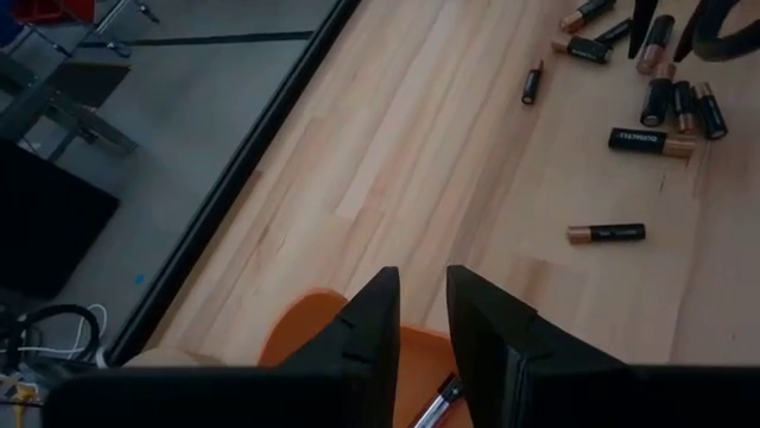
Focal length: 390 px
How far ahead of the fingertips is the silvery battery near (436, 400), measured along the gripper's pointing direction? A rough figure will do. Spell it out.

eight centimetres

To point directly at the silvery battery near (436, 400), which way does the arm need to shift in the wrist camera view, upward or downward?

down

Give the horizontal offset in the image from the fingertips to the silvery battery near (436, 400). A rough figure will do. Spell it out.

right by two centimetres

